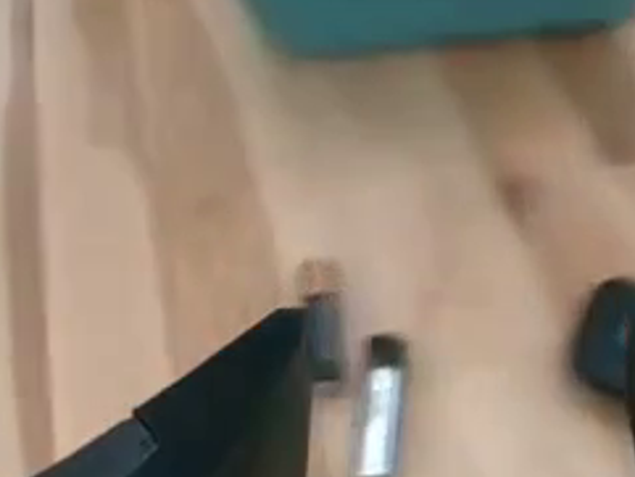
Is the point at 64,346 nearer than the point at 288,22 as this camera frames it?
Yes

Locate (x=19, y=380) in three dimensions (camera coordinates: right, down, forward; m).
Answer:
(-0.108, 0.052, 0.323)

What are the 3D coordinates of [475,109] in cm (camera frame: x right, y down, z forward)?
(6.7, -5.4, 35.2)

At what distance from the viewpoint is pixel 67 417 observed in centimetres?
31.1

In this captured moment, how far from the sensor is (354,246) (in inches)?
12.84

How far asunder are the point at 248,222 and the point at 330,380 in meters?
0.080

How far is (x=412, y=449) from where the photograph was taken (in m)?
0.278

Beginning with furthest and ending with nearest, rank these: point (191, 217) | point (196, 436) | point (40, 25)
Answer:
point (40, 25) → point (191, 217) → point (196, 436)

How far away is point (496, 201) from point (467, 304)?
4.6cm

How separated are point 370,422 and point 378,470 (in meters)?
0.016

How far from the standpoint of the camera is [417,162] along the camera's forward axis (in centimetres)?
34.3

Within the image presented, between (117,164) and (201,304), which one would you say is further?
(117,164)

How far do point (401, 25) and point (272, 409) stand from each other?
0.299 meters

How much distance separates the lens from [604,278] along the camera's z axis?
0.976 ft

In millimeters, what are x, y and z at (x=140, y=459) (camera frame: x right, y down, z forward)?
(-14, 17, 69)

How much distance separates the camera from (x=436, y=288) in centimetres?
30.9

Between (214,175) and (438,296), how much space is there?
112 millimetres

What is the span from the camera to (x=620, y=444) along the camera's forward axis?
0.867ft

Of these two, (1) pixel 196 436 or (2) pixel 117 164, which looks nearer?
(1) pixel 196 436

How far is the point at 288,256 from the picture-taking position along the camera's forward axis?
330 mm

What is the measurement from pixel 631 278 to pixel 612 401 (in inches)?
1.88

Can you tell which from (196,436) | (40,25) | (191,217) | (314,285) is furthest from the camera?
(40,25)

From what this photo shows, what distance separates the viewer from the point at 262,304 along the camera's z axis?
320 mm
